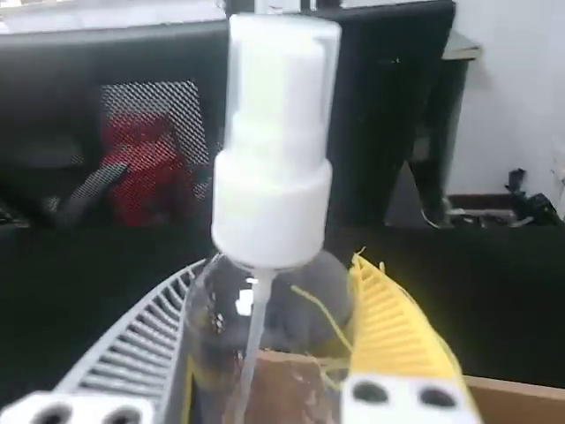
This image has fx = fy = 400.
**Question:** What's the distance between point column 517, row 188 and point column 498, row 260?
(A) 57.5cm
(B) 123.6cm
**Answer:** B

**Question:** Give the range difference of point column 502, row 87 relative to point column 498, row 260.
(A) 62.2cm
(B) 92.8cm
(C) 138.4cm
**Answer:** B

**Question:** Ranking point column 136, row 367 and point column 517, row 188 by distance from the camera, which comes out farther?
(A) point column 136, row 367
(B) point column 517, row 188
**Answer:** B

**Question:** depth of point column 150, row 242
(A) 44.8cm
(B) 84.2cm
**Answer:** A

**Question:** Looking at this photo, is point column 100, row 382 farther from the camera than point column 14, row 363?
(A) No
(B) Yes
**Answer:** A

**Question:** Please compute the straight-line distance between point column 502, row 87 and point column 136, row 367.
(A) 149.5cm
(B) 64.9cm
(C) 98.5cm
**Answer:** A

